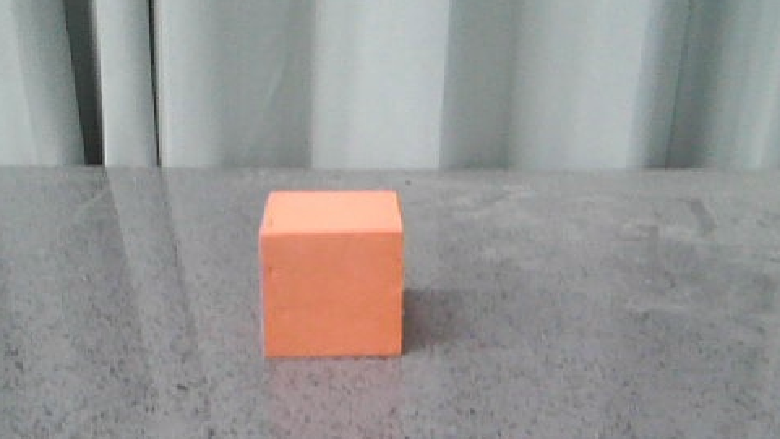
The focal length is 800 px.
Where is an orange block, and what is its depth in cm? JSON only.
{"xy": [328, 245], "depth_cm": 33.4}
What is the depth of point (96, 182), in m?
0.612
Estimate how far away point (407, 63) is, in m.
0.643
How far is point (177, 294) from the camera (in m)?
0.421
